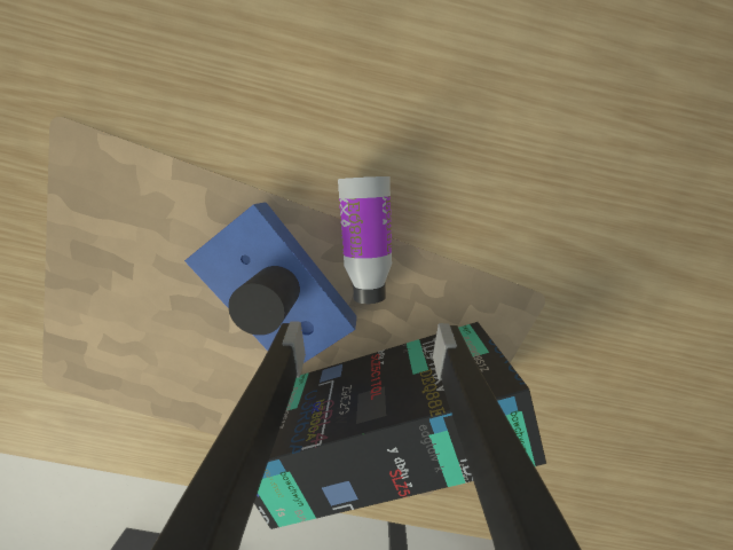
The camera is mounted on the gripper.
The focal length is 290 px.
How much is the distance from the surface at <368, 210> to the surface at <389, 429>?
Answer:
163 mm
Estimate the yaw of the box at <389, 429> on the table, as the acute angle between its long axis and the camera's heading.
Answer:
67 deg
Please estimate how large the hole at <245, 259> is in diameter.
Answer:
8 mm
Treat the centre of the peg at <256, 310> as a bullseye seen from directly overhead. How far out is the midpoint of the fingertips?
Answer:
84 mm
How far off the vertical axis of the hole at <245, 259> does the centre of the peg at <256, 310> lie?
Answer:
36 mm
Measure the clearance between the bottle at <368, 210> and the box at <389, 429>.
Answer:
64 mm
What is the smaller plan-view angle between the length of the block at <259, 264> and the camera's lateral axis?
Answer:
54 deg
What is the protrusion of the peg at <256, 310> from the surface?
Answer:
48 mm
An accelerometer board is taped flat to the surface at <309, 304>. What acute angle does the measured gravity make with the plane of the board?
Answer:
90 deg
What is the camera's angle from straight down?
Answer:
17 deg
